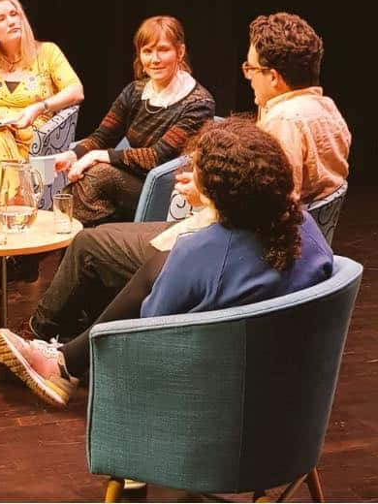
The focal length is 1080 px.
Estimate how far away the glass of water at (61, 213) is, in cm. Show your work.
Edges: (63, 193), (62, 234)
Actual size ≈ 14.2 cm
Size in the image = √((63 − 62)² + (234 − 193)²) = 41 px
Depth = focal length × actual size ÷ size in the image = 1080 × 14.2 ÷ 41 = 374.0 cm
